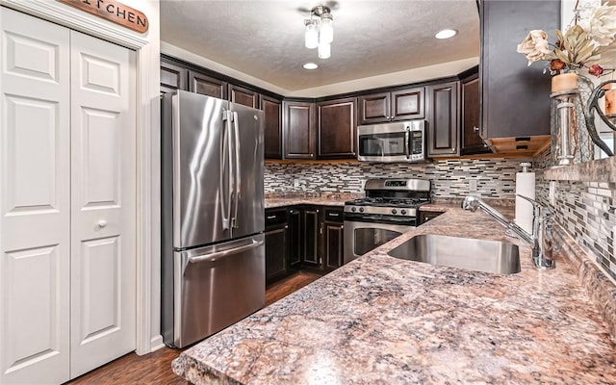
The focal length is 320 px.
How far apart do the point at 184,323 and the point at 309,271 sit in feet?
6.11

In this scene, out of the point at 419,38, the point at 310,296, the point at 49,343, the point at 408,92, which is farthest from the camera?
the point at 408,92

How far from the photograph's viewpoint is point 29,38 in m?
1.65

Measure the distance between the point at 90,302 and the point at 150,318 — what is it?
371mm

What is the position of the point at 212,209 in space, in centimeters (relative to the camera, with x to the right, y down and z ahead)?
(-67, 12, 227)

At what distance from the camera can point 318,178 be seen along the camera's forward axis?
14.8ft

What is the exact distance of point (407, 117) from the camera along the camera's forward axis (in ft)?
11.5

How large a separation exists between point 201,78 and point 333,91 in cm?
189

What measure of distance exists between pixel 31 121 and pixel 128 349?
146 centimetres

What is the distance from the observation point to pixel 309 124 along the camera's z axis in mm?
4051

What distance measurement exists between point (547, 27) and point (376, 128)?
2339mm

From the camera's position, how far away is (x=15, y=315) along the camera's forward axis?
1632 millimetres

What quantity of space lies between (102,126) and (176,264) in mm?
956

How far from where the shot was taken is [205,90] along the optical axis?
9.90 feet

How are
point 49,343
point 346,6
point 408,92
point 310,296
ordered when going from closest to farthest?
point 310,296 < point 49,343 < point 346,6 < point 408,92

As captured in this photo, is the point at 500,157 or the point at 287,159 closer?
the point at 500,157

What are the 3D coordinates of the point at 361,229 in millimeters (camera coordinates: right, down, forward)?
(561, 389, 3412)

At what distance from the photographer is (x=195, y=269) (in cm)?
218

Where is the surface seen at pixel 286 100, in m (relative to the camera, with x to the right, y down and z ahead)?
(-0.27, -1.13, 3.98)

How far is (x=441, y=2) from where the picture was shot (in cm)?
230

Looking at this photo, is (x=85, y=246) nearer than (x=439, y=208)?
Yes

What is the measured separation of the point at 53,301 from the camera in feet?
5.76
